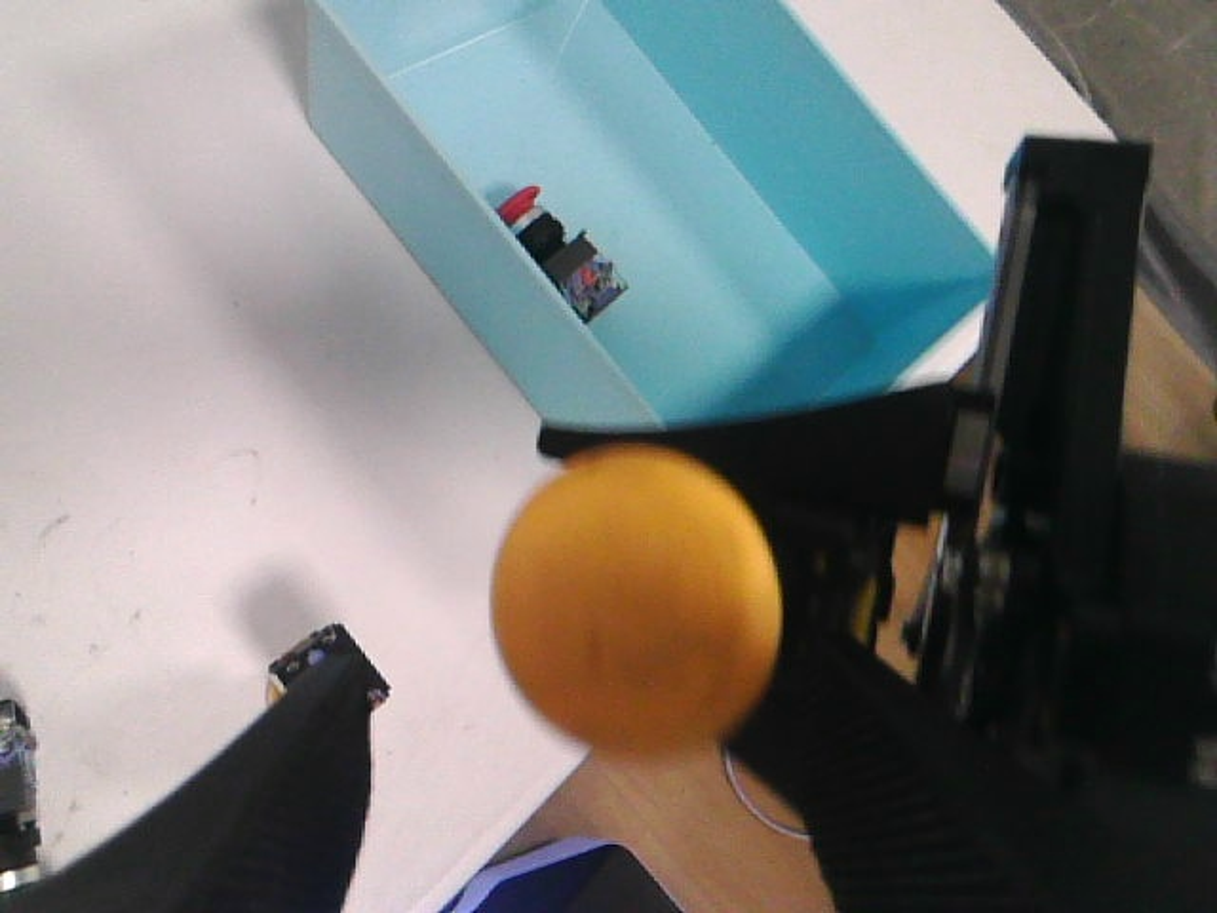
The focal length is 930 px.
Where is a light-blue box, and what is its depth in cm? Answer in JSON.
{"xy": [795, 261], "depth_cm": 58.1}
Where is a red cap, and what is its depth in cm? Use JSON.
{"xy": [521, 200], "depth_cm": 48.7}
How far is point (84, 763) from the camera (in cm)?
37.2
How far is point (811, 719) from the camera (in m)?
0.12
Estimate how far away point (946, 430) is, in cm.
14.6
